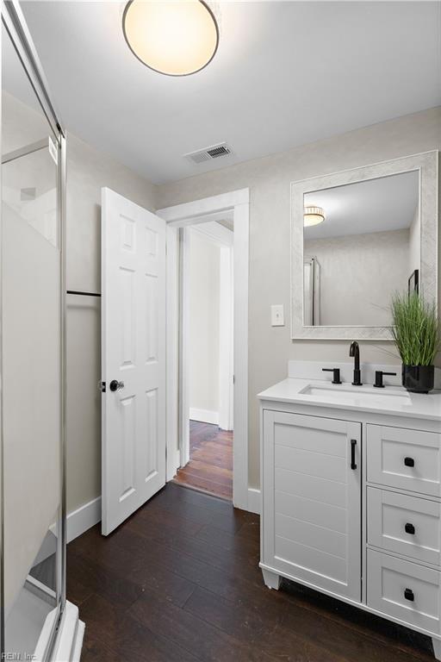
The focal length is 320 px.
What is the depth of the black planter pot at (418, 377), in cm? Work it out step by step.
Edge pixels: (401, 379), (434, 379)
Real size ≈ 15.2 cm
Apparent size = 434 - 401 = 33 px
Distance from the camera = focal length * real size / apparent size = 320 * 15.2 / 33 = 147.4 cm
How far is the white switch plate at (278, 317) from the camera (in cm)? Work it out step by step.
Edge pixels: (277, 304), (277, 327)
Real size ≈ 14.4 cm
Apparent size = 327 - 304 = 23 px
Distance from the camera = focal length * real size / apparent size = 320 * 14.4 / 23 = 200.3 cm
